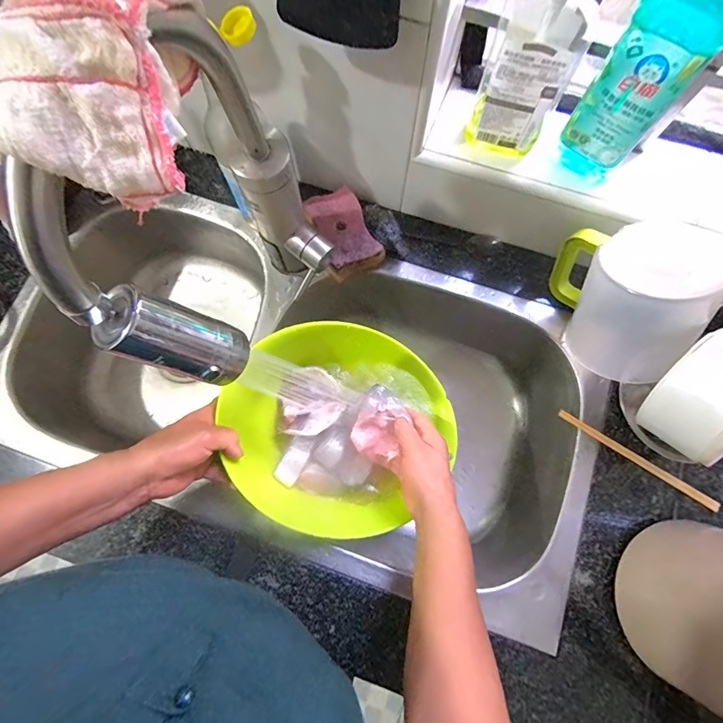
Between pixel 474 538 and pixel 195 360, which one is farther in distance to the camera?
pixel 474 538

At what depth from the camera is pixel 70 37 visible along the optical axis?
0.147 metres

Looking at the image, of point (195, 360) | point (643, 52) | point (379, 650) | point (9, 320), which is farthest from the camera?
point (9, 320)

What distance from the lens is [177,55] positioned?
0.785 ft

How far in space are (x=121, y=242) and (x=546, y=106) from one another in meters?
0.609

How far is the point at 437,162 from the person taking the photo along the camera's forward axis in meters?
0.463

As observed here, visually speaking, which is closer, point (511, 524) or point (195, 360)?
point (195, 360)

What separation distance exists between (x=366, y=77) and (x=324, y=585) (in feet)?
1.781

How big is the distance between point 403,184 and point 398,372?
0.804 ft

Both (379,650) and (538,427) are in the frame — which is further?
(538,427)

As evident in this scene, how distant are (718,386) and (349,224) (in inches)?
16.92

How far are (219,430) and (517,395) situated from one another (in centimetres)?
46.1

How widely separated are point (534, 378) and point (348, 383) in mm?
307

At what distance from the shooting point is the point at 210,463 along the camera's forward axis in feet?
1.379

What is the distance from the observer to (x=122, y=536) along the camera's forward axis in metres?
0.456

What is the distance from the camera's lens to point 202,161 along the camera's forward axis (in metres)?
0.596

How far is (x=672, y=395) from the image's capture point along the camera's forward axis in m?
0.385

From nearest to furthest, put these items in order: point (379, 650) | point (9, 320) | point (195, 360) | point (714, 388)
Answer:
point (195, 360) → point (714, 388) → point (379, 650) → point (9, 320)

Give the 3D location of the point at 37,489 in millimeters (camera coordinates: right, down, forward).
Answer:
(-264, 104, 316)

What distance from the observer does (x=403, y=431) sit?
0.448 m

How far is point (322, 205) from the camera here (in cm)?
52.0

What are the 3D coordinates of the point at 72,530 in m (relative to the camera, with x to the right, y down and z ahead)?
(-0.250, 0.146, 0.336)

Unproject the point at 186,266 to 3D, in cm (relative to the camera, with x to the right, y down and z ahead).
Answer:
(-30.8, -16.7, 68.5)
